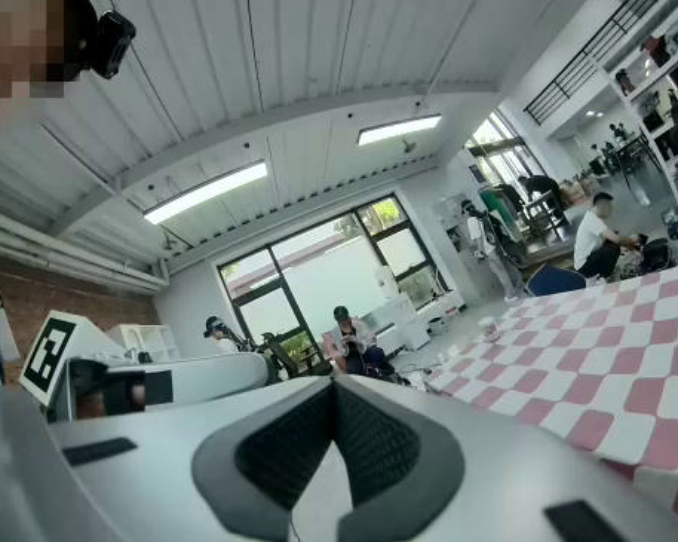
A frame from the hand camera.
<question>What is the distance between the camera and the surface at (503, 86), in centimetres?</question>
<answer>roughly 233.9 centimetres</answer>
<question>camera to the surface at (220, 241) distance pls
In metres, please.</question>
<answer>roughly 3.289 metres</answer>
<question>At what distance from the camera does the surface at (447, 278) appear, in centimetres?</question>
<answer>roughly 389.1 centimetres</answer>
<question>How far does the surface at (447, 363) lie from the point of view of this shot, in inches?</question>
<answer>roughly 29.6 inches</answer>
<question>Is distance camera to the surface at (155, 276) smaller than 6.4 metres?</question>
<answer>yes</answer>
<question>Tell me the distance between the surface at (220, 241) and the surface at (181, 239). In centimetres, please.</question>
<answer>roughly 60.3 centimetres</answer>
